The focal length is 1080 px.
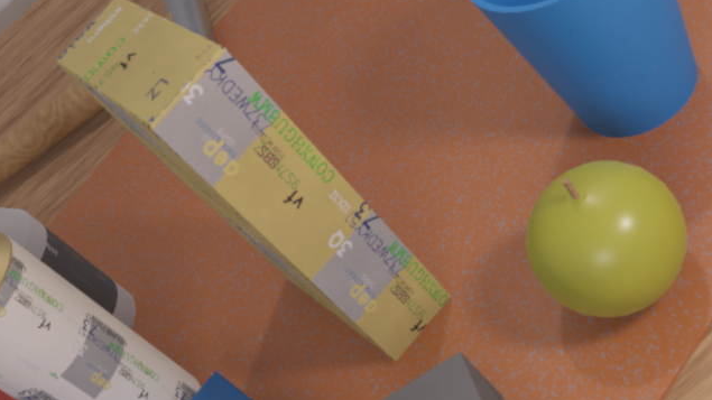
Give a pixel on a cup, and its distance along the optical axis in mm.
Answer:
(591, 27), 416 mm

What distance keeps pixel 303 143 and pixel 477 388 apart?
0.362ft

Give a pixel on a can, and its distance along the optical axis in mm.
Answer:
(49, 346), 448 mm

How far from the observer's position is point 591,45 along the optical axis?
16.70 inches

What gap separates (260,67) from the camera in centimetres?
67.7

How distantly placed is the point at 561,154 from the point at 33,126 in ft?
1.336

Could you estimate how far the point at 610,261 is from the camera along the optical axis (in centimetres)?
38.3

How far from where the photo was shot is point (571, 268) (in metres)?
0.389

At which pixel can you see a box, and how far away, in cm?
(253, 169), 39.5 cm

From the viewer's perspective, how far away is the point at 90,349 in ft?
1.516

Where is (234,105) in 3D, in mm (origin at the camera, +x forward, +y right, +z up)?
(382, -43, 33)

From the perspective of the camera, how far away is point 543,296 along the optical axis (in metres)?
0.447

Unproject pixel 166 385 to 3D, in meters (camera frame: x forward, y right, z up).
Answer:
(0.495, -0.087, -0.085)

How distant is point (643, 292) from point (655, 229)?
2.4 centimetres

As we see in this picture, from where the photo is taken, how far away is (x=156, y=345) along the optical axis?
0.568m

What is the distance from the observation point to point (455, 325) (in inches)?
18.25
